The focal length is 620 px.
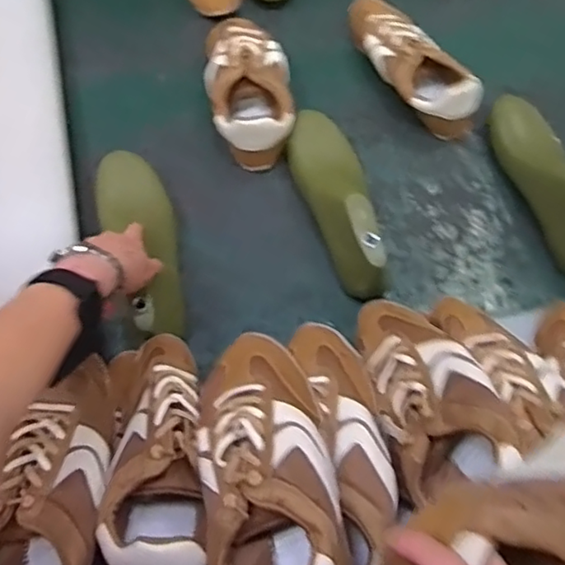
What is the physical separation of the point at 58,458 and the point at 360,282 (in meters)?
0.362

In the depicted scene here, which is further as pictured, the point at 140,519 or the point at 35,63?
the point at 35,63

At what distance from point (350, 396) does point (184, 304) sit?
24.1 cm

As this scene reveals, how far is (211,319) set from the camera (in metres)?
0.694

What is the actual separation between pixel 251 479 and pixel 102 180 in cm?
44.8

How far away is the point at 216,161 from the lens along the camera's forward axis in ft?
2.628

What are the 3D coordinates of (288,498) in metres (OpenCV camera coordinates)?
(0.004, 0.148, 0.433)

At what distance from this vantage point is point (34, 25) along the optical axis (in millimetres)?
829

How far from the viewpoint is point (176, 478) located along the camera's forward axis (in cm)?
51.1

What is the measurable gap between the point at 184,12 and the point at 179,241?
0.376 m

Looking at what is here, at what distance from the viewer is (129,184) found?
29.27 inches

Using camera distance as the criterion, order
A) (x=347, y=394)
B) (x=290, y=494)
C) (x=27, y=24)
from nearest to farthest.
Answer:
(x=290, y=494)
(x=347, y=394)
(x=27, y=24)

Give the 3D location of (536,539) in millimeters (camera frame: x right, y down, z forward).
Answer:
(126, 127, 315)

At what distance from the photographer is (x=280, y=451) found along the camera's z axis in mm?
458

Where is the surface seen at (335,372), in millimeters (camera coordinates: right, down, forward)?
(47, 79, 548)

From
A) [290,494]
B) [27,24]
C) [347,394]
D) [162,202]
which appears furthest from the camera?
[27,24]

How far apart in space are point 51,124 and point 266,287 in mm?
343

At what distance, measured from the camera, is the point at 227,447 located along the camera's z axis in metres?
0.470

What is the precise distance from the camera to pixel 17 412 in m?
0.412

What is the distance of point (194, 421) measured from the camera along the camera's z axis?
1.715 ft

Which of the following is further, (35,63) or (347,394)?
(35,63)

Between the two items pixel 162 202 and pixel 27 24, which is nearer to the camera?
pixel 162 202

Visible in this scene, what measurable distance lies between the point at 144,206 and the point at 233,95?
0.592 ft
